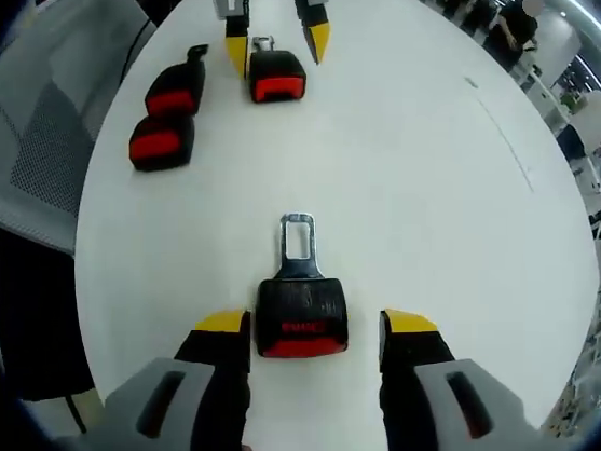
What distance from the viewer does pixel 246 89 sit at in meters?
0.201

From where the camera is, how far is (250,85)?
0.179 metres

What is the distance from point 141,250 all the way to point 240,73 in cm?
18.8

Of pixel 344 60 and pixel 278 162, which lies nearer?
pixel 278 162

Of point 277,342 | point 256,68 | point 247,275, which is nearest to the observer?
point 277,342

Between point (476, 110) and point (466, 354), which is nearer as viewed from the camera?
point (466, 354)

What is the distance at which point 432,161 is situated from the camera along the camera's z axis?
0.212 meters

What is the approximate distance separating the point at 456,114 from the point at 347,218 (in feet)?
0.904

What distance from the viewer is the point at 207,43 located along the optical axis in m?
0.224

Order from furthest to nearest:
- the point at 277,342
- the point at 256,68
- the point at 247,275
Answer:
the point at 256,68
the point at 247,275
the point at 277,342

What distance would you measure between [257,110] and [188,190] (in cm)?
10.0

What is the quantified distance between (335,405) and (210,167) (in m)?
0.198

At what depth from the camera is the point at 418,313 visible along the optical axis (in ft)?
0.501

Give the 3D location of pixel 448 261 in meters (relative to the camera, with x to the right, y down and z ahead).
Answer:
(0.133, 0.034, 0.173)

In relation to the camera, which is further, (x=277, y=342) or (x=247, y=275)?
(x=247, y=275)

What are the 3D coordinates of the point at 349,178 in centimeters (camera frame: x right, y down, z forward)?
(4.0, -3.9, 18.3)

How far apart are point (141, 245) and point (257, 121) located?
0.142 m

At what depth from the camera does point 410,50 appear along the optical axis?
29.1 cm

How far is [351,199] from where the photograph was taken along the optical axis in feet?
0.578

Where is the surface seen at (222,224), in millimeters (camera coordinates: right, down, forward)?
(-54, 0, 152)

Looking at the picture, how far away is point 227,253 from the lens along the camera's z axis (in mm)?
146

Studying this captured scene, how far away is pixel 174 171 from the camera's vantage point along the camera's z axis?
159 mm

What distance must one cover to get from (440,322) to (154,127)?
0.272 m
